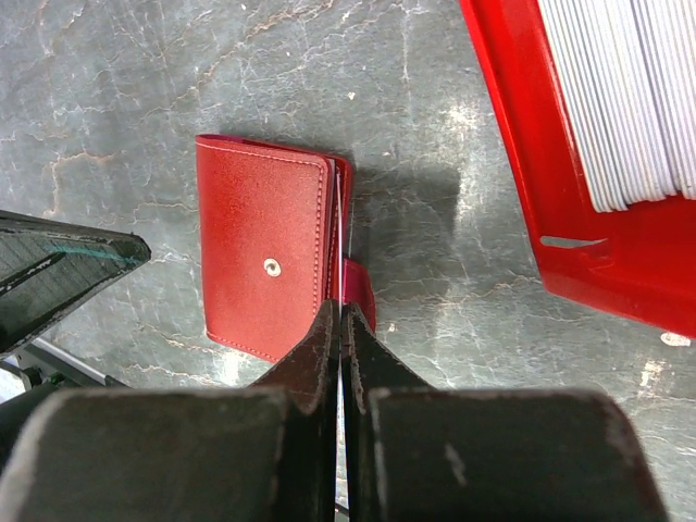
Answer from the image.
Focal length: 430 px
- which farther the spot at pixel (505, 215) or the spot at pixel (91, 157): The spot at pixel (91, 157).
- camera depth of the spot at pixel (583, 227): 94 mm.
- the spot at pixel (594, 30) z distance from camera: 75 mm.
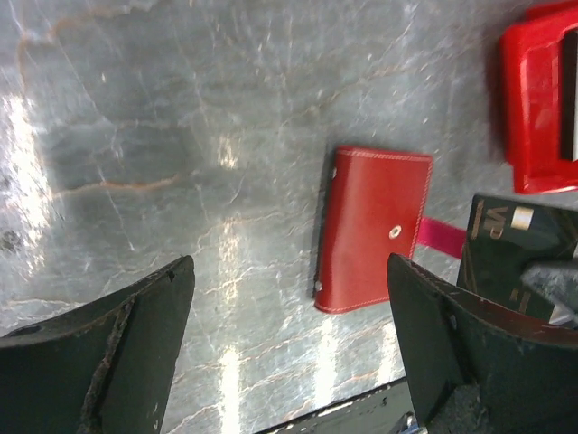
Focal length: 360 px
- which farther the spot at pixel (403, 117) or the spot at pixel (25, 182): The spot at pixel (403, 117).
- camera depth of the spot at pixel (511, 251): 204 mm.
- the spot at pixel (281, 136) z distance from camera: 195 mm.
